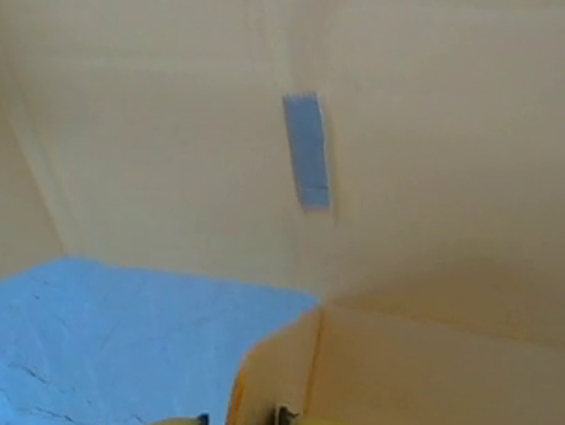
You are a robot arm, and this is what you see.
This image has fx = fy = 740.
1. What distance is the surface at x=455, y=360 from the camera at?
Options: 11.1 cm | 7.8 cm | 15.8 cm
11.1 cm
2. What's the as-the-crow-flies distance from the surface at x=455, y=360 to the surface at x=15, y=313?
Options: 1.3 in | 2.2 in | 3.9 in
3.9 in
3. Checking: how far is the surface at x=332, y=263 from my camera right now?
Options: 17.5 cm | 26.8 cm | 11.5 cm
11.5 cm
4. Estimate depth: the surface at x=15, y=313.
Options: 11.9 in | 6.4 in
6.4 in
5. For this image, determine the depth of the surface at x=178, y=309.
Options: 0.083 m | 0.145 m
0.145 m
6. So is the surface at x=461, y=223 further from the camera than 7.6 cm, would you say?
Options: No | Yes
Yes
